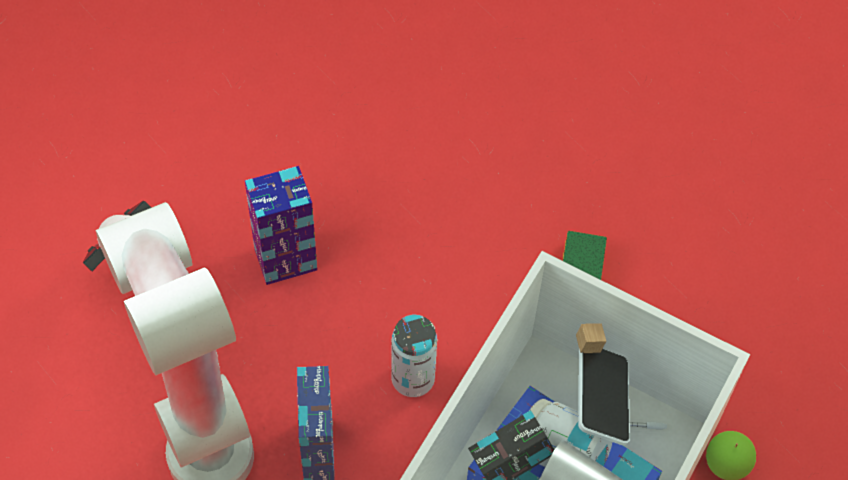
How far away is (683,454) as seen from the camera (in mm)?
2141

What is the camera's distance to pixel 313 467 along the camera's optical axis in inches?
80.56

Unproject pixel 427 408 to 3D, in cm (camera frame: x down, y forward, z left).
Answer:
(23.6, 217.0, -0.5)

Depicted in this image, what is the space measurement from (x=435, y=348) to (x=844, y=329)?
61.7 cm

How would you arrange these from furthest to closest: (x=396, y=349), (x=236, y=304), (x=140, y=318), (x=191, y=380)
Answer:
(x=236, y=304) → (x=396, y=349) → (x=191, y=380) → (x=140, y=318)

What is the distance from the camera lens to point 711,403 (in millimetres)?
2109

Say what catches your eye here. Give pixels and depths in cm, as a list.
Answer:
- phone (604, 396): 201.4 cm

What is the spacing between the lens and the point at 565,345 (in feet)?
7.22

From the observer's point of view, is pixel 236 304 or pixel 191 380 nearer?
pixel 191 380

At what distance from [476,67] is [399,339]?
588mm

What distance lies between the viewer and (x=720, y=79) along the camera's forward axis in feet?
8.10

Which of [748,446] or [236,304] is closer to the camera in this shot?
[748,446]

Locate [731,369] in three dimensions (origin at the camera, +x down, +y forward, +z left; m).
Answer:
(0.168, 2.010, -0.399)

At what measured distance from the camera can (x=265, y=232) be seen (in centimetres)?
213.7

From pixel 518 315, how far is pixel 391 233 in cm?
33.5

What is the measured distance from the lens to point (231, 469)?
2.08m

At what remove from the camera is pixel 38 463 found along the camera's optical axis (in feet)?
6.94

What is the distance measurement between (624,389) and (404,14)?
0.80m
